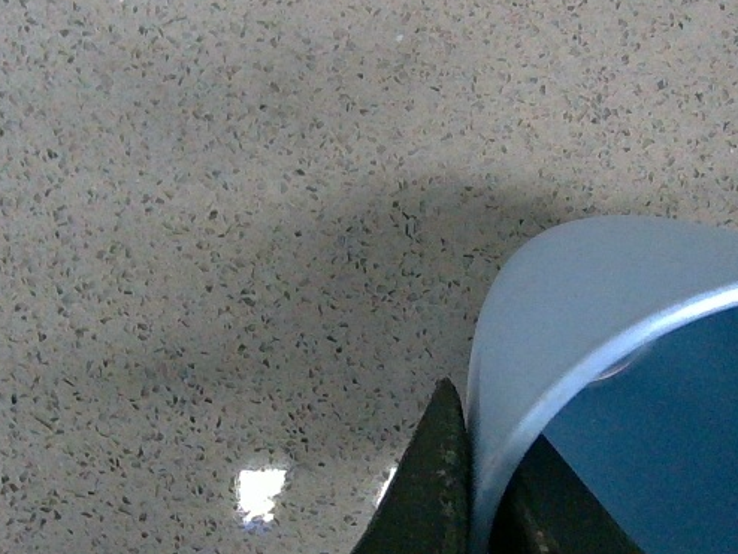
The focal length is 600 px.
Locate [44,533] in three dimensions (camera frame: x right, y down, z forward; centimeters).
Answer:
(-9.5, 7.5, 17.8)

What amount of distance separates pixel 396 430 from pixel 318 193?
0.08m

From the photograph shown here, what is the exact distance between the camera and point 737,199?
199 millimetres

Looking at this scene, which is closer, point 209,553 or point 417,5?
point 209,553

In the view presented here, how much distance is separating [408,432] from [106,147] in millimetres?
129

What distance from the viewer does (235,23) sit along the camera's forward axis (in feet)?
0.64

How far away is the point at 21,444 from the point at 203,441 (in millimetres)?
52

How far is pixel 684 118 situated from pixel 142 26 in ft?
0.60

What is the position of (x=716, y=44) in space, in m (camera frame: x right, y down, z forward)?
(0.123, -0.083, 0.204)

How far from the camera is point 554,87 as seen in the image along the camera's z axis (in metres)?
0.20

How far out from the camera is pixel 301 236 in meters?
0.19

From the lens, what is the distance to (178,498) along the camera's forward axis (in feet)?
0.59

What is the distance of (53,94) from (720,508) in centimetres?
21.5

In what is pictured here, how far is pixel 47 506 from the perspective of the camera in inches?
7.02

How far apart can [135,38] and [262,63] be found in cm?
4.0

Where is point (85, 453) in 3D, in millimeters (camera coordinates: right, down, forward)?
(-84, 52, 180)

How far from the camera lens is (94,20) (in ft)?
0.64

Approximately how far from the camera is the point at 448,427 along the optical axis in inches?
3.25

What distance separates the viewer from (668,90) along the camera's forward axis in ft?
0.66
